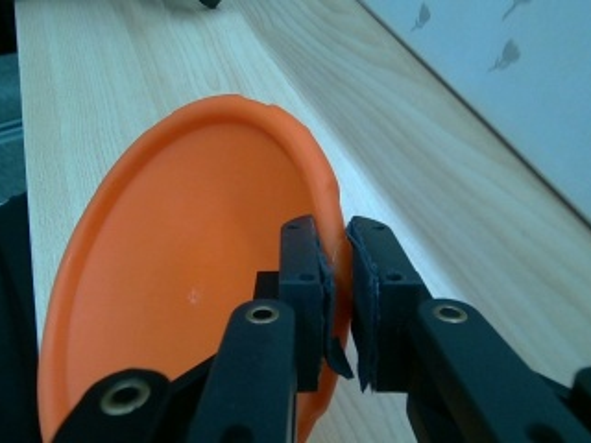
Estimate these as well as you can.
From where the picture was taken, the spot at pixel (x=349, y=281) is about 10 centimeters away.
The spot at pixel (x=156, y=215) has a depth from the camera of 18 centimeters.
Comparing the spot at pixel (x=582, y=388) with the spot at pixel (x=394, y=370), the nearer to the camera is the spot at pixel (x=582, y=388).
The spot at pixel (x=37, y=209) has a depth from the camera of 22 centimeters.
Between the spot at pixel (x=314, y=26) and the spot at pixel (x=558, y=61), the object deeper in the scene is the spot at pixel (x=314, y=26).
